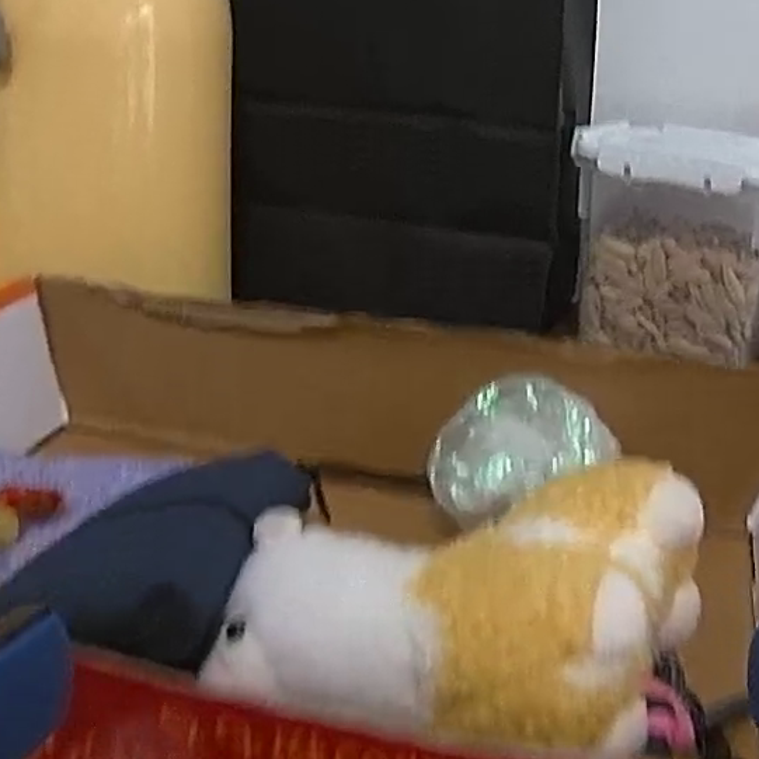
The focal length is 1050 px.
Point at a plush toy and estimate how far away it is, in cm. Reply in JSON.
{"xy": [532, 629], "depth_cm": 22.2}
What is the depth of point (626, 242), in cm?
54.9
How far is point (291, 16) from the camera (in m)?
0.591
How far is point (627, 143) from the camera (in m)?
0.527
